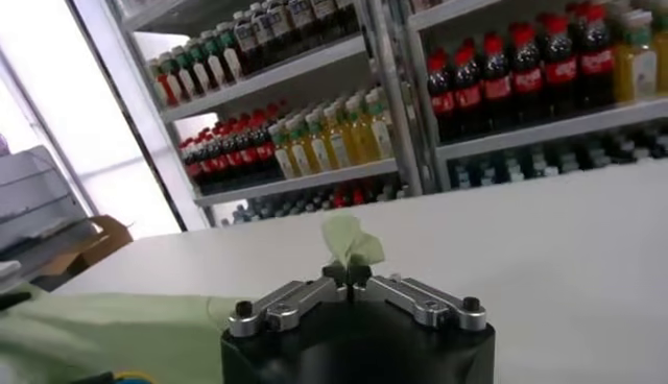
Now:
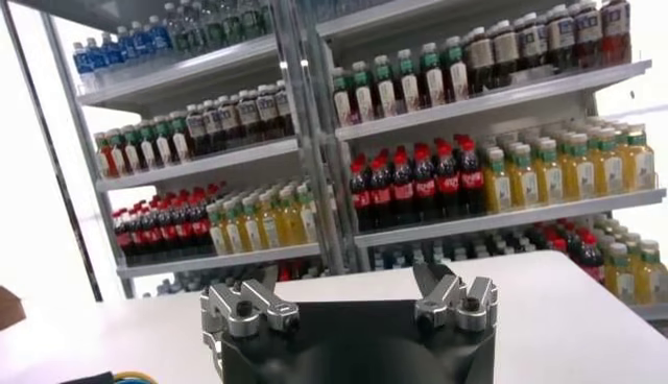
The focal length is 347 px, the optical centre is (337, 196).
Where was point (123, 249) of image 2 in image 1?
[195, 179]
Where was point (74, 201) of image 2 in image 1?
[144, 135]
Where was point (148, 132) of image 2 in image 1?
[198, 51]
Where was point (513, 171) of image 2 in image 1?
[660, 43]
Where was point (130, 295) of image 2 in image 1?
[212, 221]
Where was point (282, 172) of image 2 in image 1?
[349, 80]
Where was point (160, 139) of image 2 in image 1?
[211, 58]
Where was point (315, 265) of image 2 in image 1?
[390, 183]
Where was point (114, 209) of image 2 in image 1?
[182, 139]
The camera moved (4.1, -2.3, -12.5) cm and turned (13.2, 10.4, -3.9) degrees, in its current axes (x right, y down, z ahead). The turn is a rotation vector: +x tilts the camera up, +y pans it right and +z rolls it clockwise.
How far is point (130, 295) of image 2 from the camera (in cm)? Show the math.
Match in image 1: (212, 221)
Lens distortion: small
Without the rotation = (212, 221) rotated by (-13.2, -10.4, 3.9) degrees = (122, 298)
Parallax in x = 122 - 130 = -8 px, too small to triangulate
Depth: about 218.0 cm
